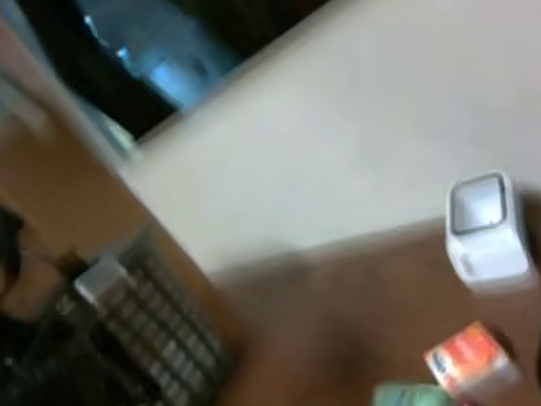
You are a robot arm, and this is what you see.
[request] What depth does the camera see the orange packet at pixel 470,355 at? Measure in centimetres.
[reply] 41.3cm
[request] how far away is the scanner at pixel 488,227 from the camera in this shot
Measure in centimetres.
[reply] 49.9cm
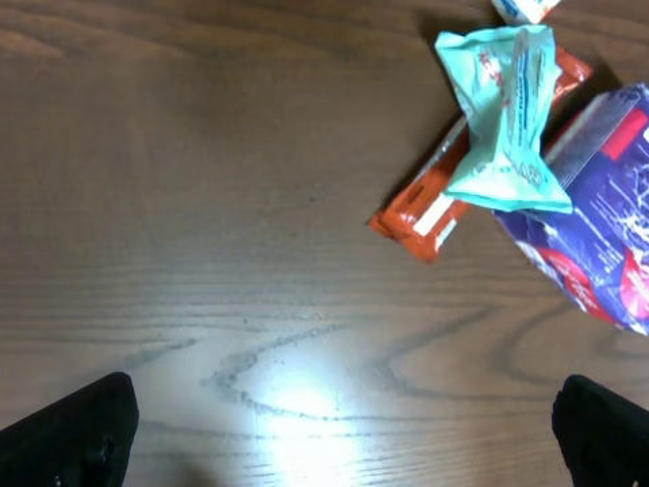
[request] What depth does the camera see the purple box at pixel 632,222 at? Measure in centimetres.
[reply] 27.2cm
[request] how far away is point 425,50 from the camera in this shot
Measure in centimetres.
[reply] 29.7cm
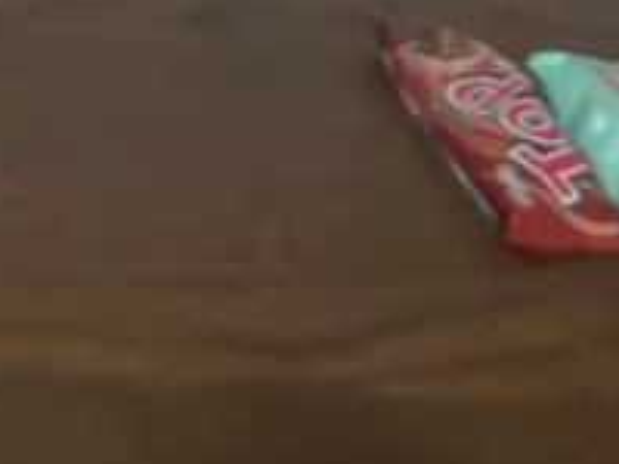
[request] What depth does the camera see point 447,332 at? Measure in centimetres.
[reply] 35.9cm
[request] how far away is the red bar at pixel 502,134 from the camera in this shot
Measure in centimetres.
[reply] 41.9cm
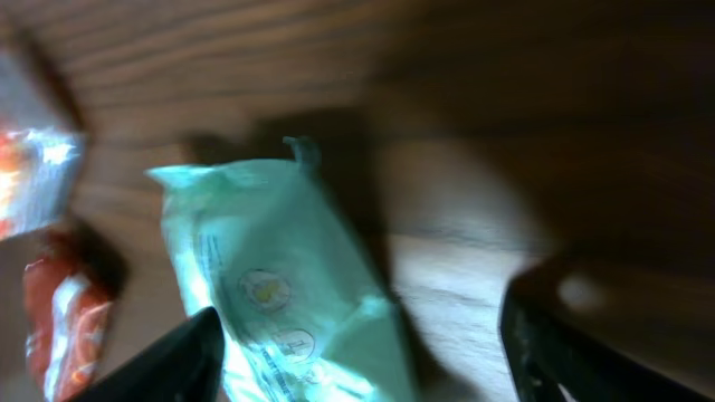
[request] What depth does the camera see the pack at pixel 268,278 at? Measure in centimetres.
[reply] 9.9cm
[request] how far away is point 457,68 from the camera in this shot
Measure in centimetres.
[reply] 8.2cm
